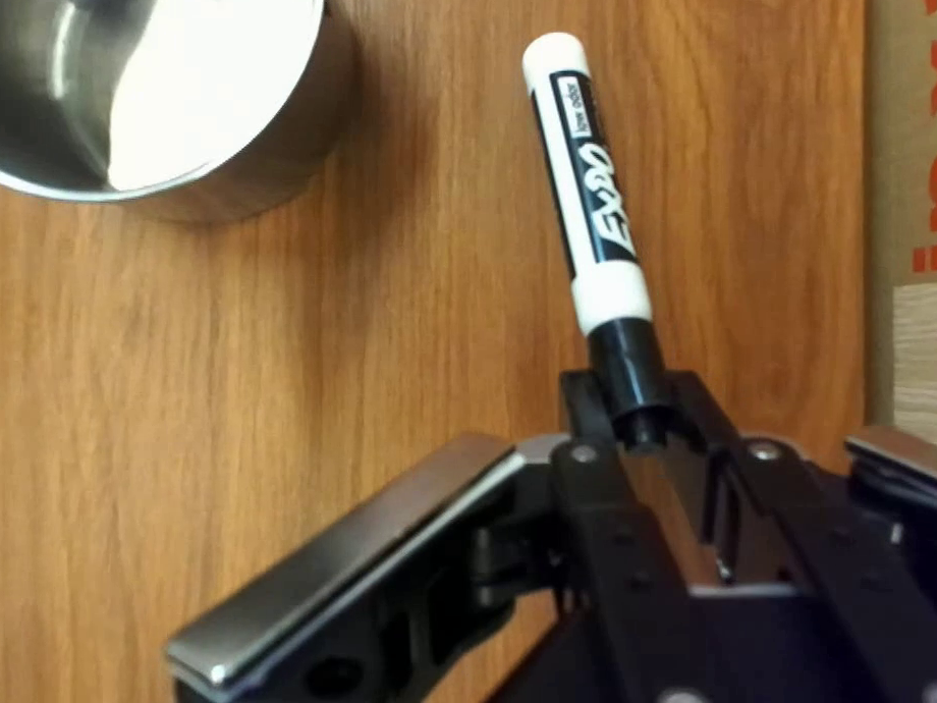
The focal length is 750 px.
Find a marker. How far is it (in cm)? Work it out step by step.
Position in the image: (612, 299)
Edge pixels: (564, 247), (631, 232)
Apparent size = sqrt((631 - 564)^2 + (247 - 232)^2) = 69 px
Actual size ≈ 1.5 cm
Depth = focal length * actual size / apparent size = 750 * 1.5 / 69 = 16.3 cm
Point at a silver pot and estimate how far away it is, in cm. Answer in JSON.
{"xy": [114, 85], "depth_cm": 22.1}
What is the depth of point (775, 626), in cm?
8.9
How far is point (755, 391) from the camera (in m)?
0.23
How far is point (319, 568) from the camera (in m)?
0.10
